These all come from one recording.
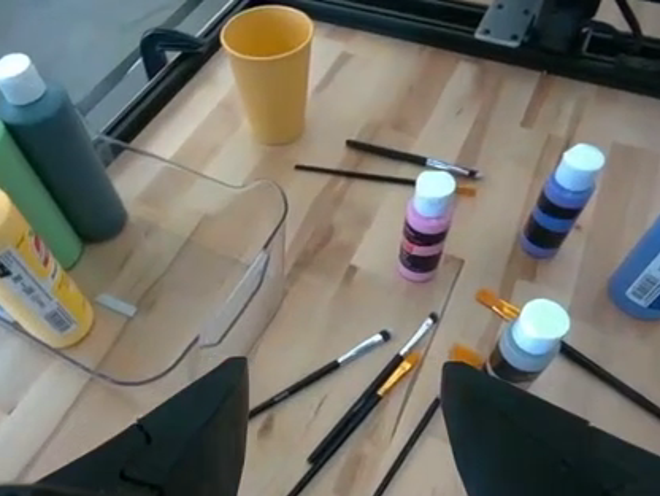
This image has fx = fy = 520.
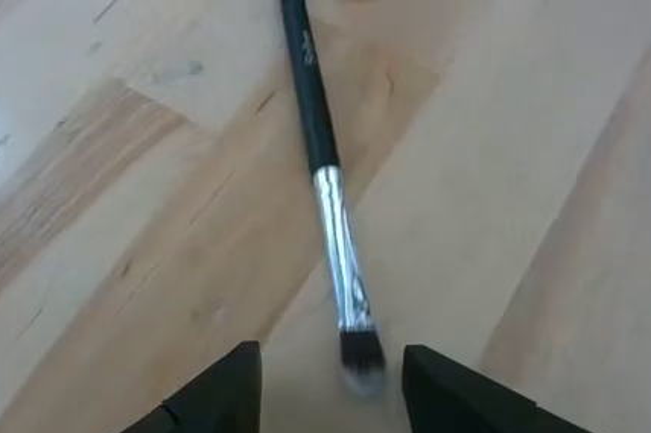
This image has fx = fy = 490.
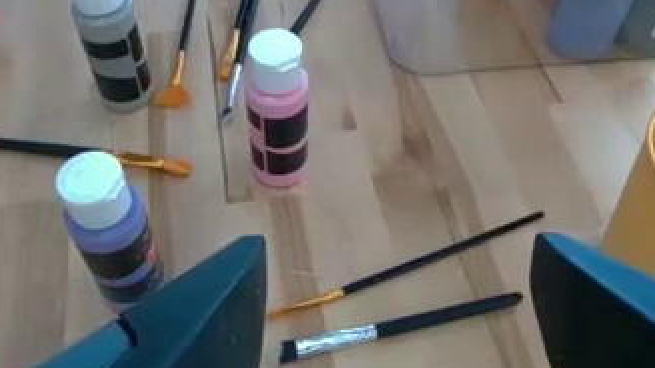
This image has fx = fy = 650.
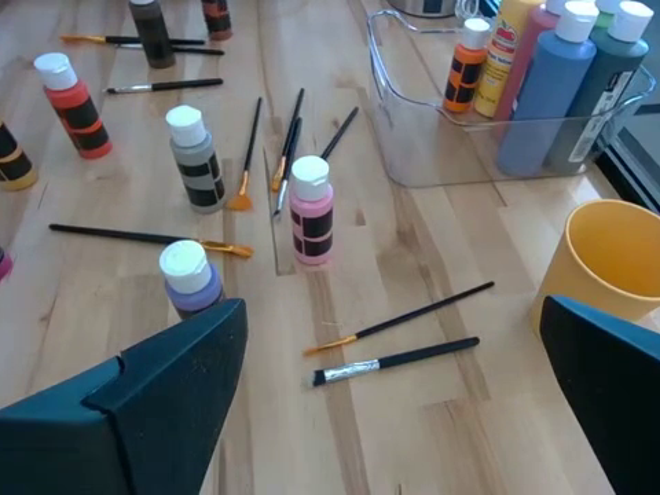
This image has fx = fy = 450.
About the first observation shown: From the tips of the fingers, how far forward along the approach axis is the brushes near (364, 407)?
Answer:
roughly 22.1 cm
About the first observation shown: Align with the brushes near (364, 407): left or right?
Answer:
right
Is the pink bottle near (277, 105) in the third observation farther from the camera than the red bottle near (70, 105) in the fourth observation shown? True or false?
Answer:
false
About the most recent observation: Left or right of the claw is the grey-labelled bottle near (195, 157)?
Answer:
left
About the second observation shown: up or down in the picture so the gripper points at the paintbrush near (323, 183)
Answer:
up
